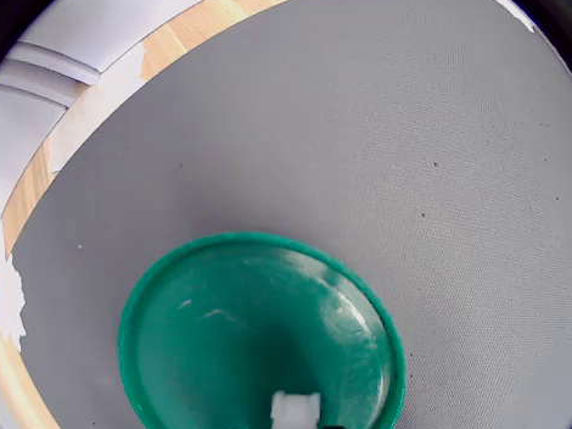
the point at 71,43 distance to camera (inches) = 2.9
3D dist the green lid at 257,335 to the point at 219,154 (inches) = 2.0
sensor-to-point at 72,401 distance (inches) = 3.9
